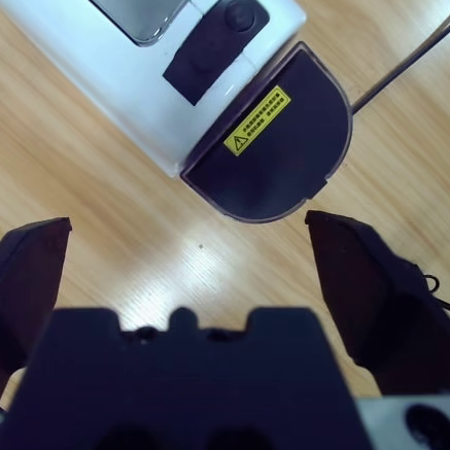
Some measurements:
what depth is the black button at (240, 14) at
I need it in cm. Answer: 13 cm
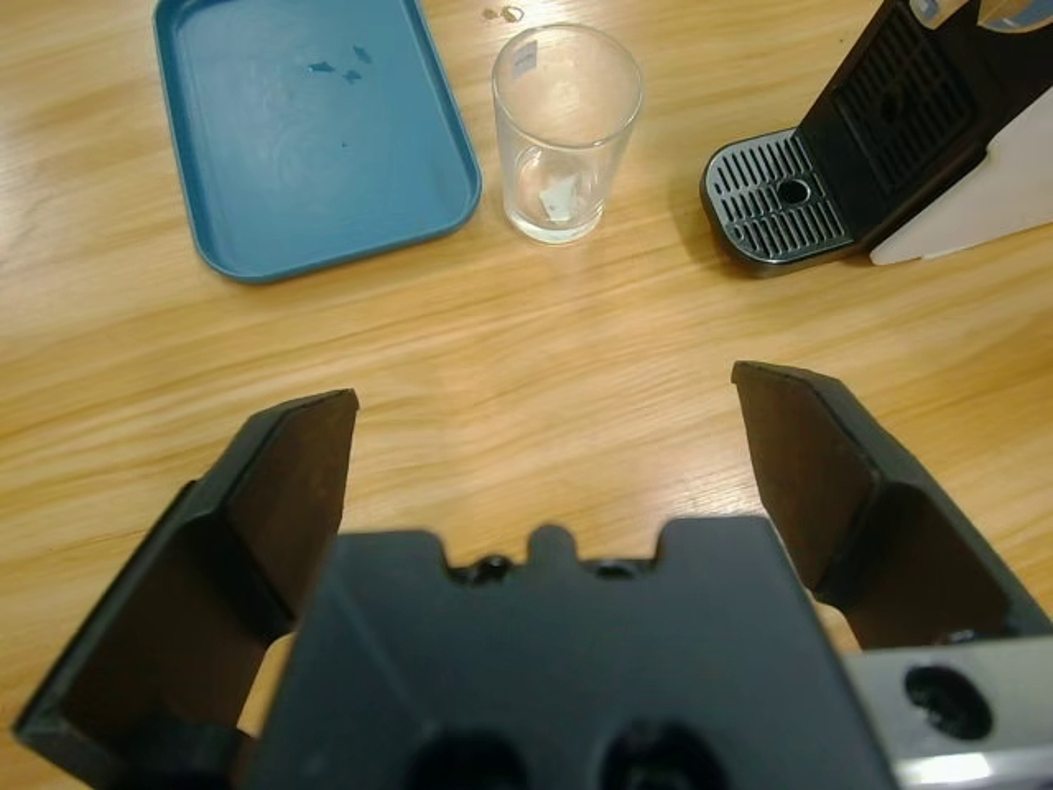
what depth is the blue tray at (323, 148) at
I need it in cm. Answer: 30 cm
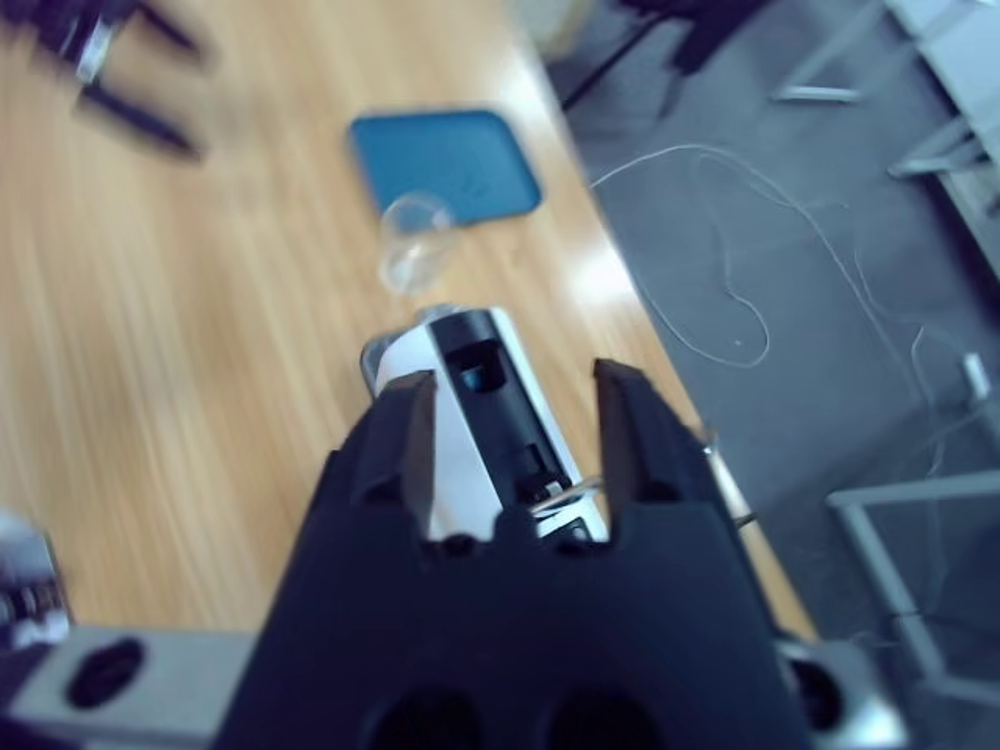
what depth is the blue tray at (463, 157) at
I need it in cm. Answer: 63 cm
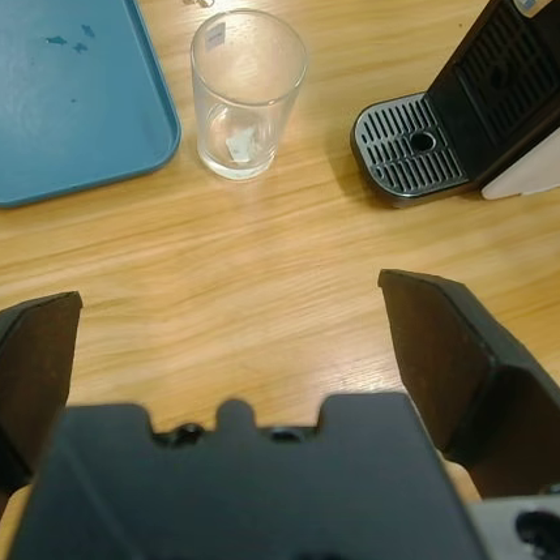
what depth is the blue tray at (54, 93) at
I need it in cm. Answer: 31 cm
